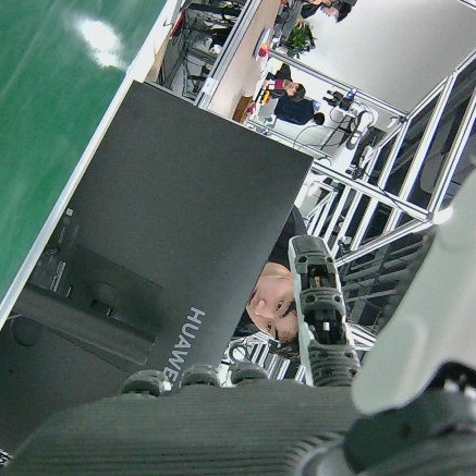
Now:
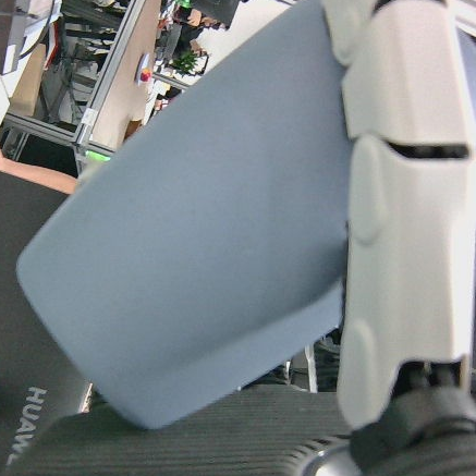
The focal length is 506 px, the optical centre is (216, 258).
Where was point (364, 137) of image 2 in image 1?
moved
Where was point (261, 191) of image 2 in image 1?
out of view
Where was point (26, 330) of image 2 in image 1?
[194, 254]
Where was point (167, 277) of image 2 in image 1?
out of view
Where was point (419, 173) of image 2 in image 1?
moved
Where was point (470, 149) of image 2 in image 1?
out of view
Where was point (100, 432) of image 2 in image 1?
on the gripper
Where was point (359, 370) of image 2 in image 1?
on the gripper
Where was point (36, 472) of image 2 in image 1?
on the gripper
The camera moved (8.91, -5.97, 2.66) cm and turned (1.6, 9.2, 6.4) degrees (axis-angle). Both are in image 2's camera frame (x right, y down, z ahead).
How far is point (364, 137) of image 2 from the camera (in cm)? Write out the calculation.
Match in image 1: it moved, so can't triangulate
Estimated depth: about 8.1 cm
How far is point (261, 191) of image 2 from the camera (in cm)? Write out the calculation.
Match in image 1: out of view, so can't triangulate
Estimated depth: about 9.9 cm
